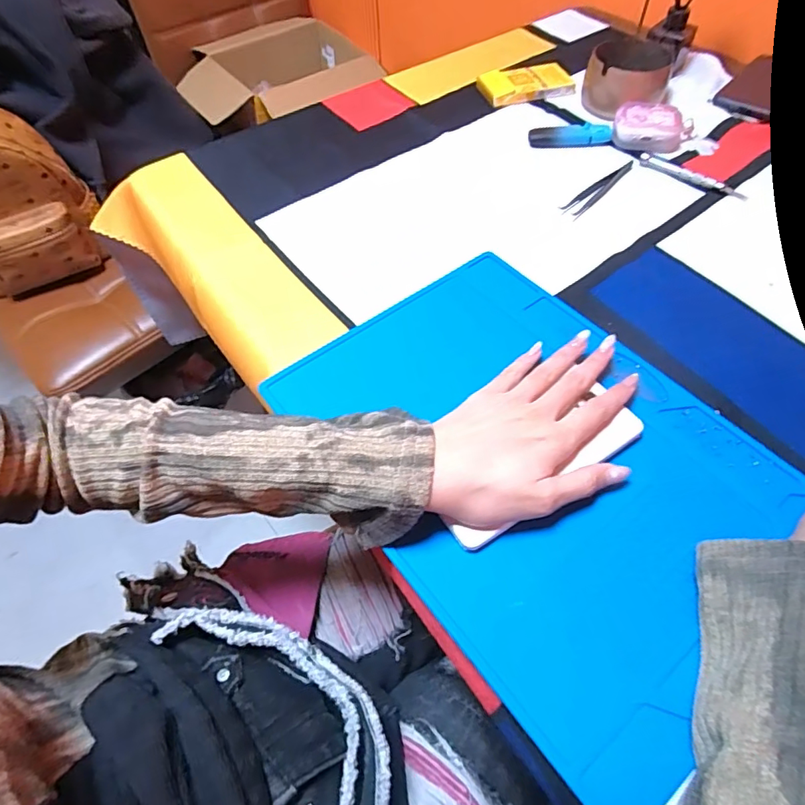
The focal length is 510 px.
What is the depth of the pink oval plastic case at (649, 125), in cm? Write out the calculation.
Edges: (612, 129), (686, 129)
Physical size parallel to the image plane ≈ 7.6 cm
Size in the image = 686 - 612 = 74 px
Distance = focal length × physical size / size in the image = 510 × 7.6 / 74 = 52.4 cm
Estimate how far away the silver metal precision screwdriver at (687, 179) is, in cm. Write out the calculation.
Edges: (639, 157), (746, 200)
Physical size parallel to the image plane ≈ 11.0 cm
Size in the image = √((746 - 639)² + (200 - 157)²) = 115 px
Distance = focal length × physical size / size in the image = 510 × 11.0 / 115 = 48.8 cm
